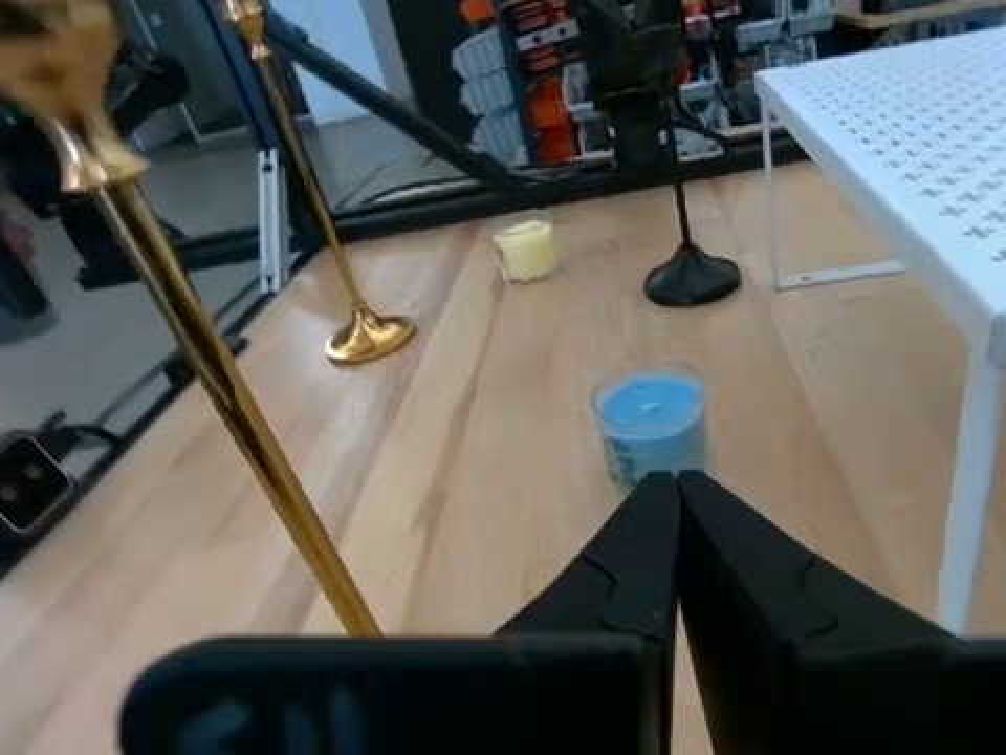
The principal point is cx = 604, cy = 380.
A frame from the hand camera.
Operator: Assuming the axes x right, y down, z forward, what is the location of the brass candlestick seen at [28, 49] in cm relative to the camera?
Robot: (-7.2, -4.2, 8.4)
